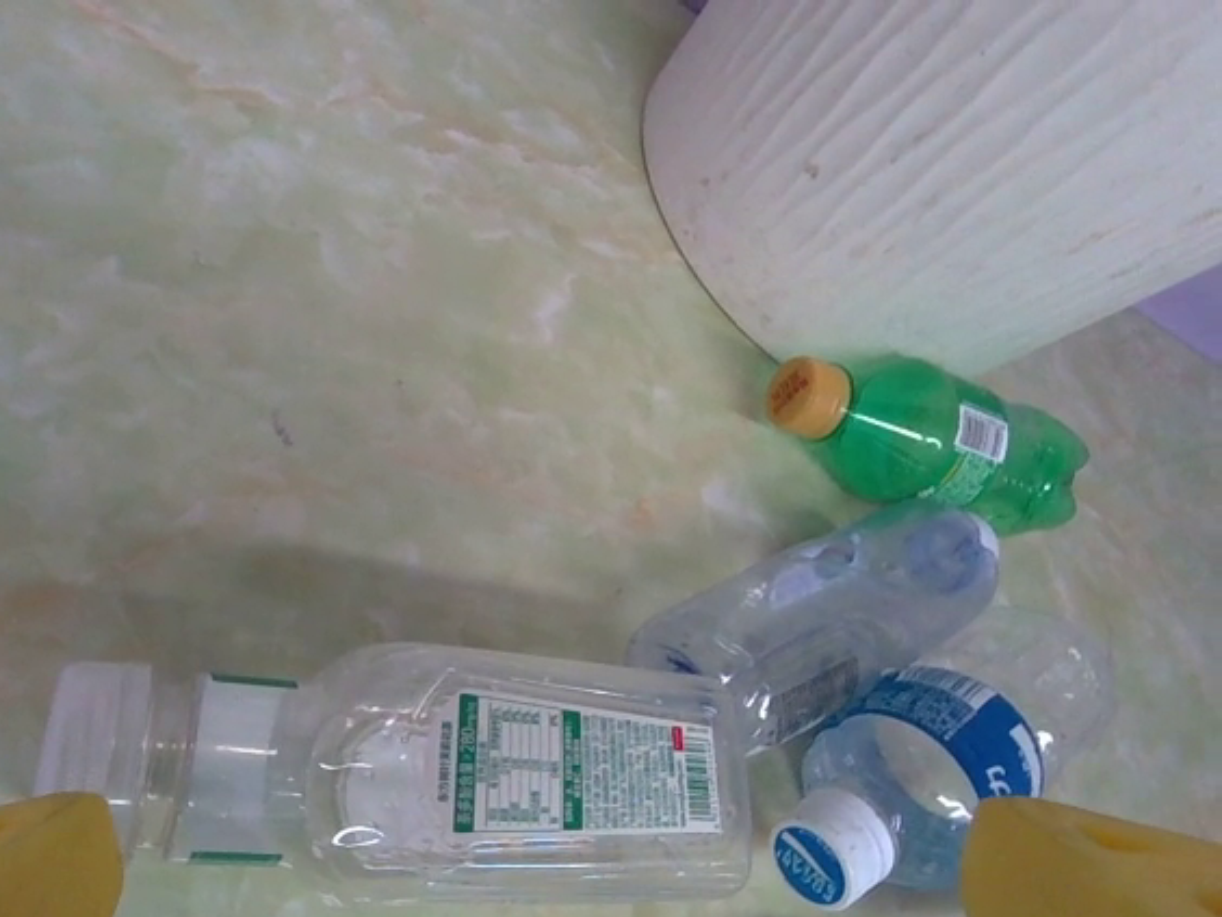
The true width of the white cap at pixel (835,850) is 3.3 centimetres.
The span of the green bottle at pixel (898,428) from edge to edge is 5.2 centimetres.
The distance between the lens and the green bottle at pixel (898,428) is 33.4 centimetres.
